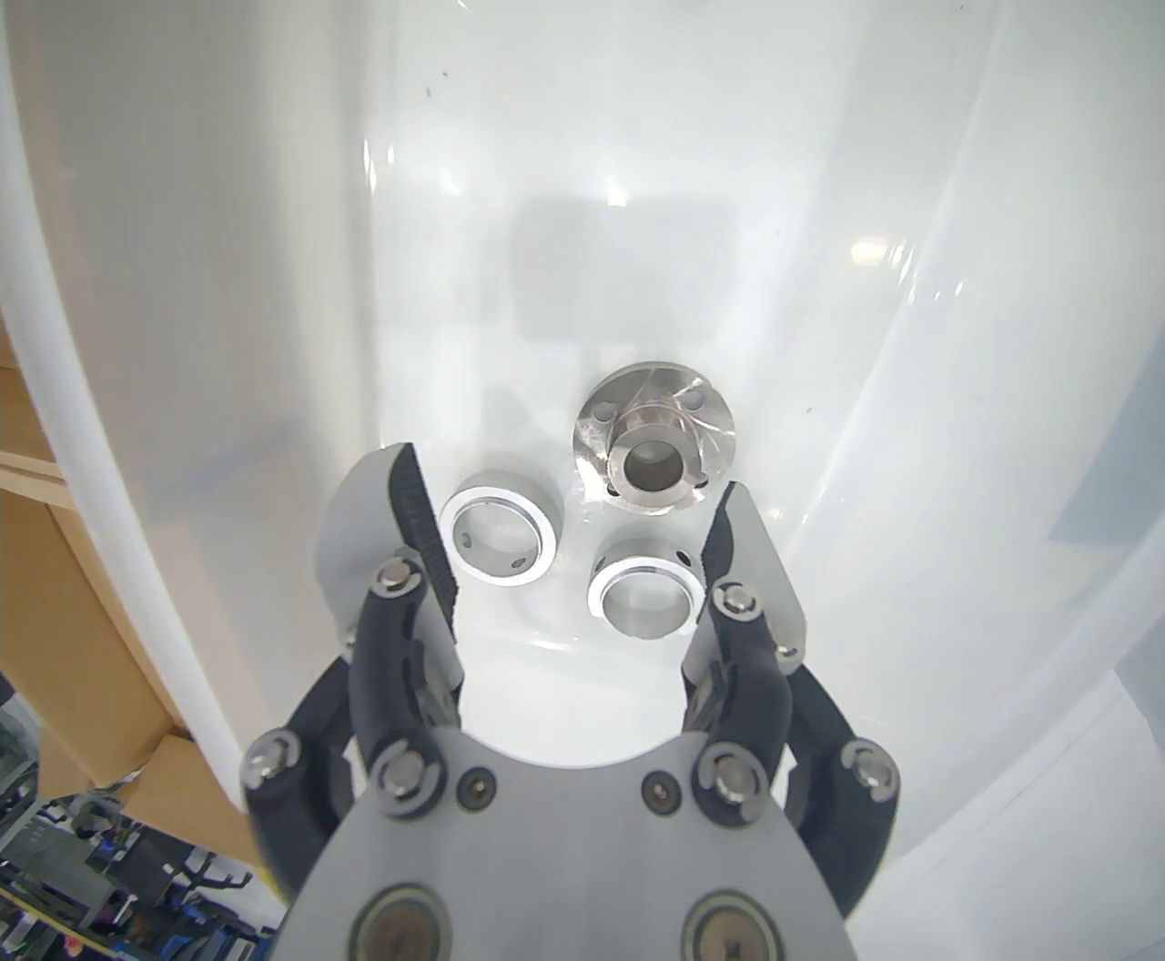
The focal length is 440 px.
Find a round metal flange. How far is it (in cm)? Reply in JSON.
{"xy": [653, 431], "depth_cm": 13.1}
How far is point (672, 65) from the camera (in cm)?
10.9
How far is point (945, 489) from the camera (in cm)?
15.0
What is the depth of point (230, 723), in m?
0.128
